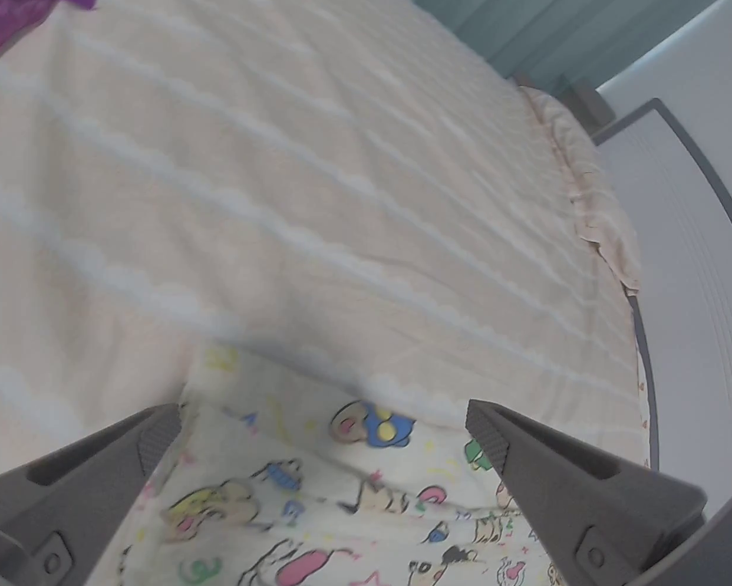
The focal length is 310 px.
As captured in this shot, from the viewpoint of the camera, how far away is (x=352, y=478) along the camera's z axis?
0.538 feet

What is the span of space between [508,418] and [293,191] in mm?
195

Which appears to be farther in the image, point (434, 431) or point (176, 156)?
point (434, 431)

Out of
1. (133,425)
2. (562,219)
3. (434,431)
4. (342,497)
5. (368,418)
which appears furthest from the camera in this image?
(562,219)

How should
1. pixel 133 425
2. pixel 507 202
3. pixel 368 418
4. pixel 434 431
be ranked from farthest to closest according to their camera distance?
1. pixel 507 202
2. pixel 434 431
3. pixel 368 418
4. pixel 133 425

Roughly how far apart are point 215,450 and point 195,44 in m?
0.322

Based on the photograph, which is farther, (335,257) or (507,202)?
(507,202)

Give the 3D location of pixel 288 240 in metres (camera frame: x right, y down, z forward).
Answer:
(-0.052, -0.035, 0.198)

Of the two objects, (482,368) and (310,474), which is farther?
(482,368)

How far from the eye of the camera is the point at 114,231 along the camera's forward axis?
13.2 centimetres

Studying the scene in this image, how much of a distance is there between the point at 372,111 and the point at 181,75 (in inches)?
8.09

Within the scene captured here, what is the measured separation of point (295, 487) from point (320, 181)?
0.687 feet

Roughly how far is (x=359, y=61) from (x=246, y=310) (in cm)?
36.8

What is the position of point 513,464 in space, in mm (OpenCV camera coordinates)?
(41, 47, 75)

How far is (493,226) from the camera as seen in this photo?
1.245ft

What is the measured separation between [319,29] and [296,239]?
13.37 inches

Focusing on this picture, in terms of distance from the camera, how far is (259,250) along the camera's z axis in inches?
7.21

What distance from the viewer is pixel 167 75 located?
173 millimetres

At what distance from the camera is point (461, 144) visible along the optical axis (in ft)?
1.348

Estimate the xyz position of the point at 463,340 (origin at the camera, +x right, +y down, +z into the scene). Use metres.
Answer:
(0.088, 0.043, 0.274)

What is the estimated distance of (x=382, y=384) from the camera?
20.8cm

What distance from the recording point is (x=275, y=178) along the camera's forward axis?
0.677 feet

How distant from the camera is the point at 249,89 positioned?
0.709ft
